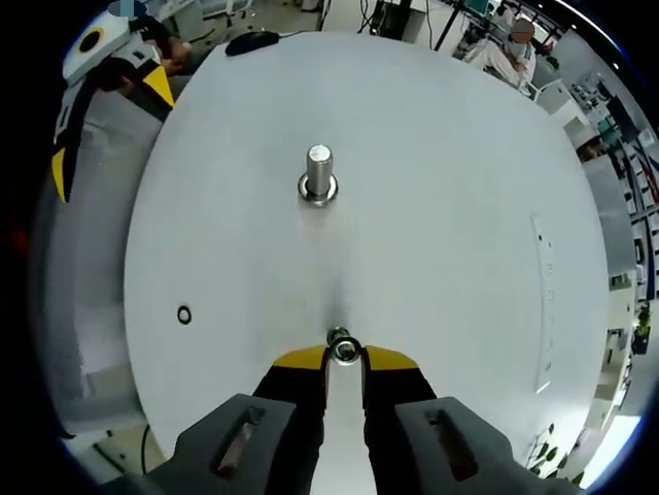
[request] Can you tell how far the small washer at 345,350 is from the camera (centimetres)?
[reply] 11.7 centimetres
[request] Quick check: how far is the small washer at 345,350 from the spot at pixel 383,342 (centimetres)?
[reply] 7.7 centimetres
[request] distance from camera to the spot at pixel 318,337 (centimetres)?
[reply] 17.7 centimetres
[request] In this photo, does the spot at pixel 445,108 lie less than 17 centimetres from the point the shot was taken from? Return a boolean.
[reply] false
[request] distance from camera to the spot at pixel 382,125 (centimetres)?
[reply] 22.9 centimetres
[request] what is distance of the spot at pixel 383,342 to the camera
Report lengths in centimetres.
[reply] 18.0 centimetres
